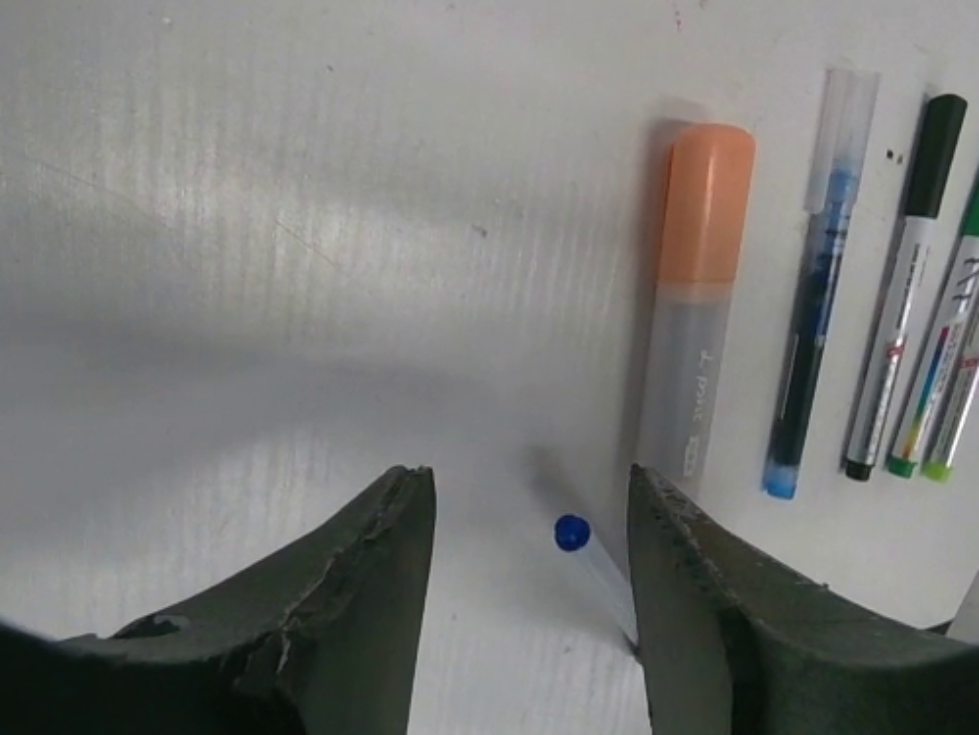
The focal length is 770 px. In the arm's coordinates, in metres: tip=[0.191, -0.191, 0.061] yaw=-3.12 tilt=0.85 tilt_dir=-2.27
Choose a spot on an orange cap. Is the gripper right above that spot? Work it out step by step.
Orange cap: pixel (711, 155)
Spot straight below the gripper: (416, 423)
Error right in the picture ≈ 0.075 m
Error up in the picture ≈ 0.062 m
Picture right, in the arm's axes = (cos(yaw), sin(yaw)) = (cos(-3.12), sin(-3.12)) = (-1.000, -0.022)
Picture up, in the arm's axes = (-sin(yaw), cos(yaw)) = (0.022, -1.000)
Move = error right · picture right + error up · picture up = 0.075 · (-1.000, -0.022) + 0.062 · (0.022, -1.000) = (-0.074, -0.064) m
Goal = tip + move = (0.191, -0.191) + (-0.074, -0.064) = (0.117, -0.255) m
Distance to move = √((-0.074)² + (-0.064)²) = 0.098 m
Lined up (within 0.02 m)? 0.098 ≥ 0.02, so no
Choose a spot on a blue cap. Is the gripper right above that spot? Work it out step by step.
Blue cap: pixel (572, 530)
Spot straight below the gripper: (416, 423)
Error right in the picture ≈ 0.041 m
Error up in the picture ≈ -0.037 m
Picture right, in the arm's axes = (cos(yaw), sin(yaw)) = (cos(-3.12), sin(-3.12)) = (-1.000, -0.022)
Picture up, in the arm's axes = (-sin(yaw), cos(yaw)) = (0.022, -1.000)
Move = error right · picture right + error up · picture up = 0.041 · (-1.000, -0.022) + (-0.037) · (0.022, -1.000) = (-0.042, 0.036) m
Goal = tip + move = (0.191, -0.191) + (-0.042, 0.036) = (0.149, -0.155) m
Distance to move = √((-0.042)² + 0.036²) = 0.055 m
Lined up (within 0.02 m)? 0.055 ≥ 0.02, so no
